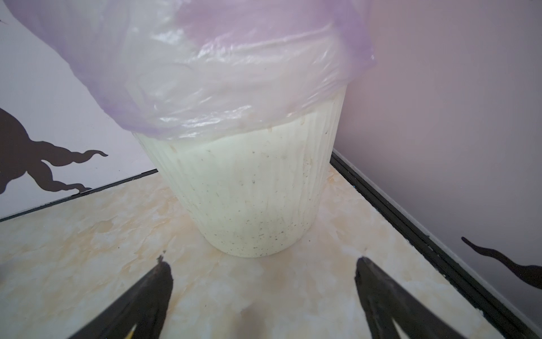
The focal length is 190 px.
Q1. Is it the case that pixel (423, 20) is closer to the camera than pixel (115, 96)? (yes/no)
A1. No

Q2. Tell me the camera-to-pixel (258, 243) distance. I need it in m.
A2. Approx. 0.234 metres

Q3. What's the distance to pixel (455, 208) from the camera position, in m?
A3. Approx. 0.260 metres

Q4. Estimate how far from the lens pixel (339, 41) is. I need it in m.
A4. Approx. 0.105 metres

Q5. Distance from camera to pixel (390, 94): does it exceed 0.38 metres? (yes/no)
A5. No

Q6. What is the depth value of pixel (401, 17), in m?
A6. Approx. 0.254 metres

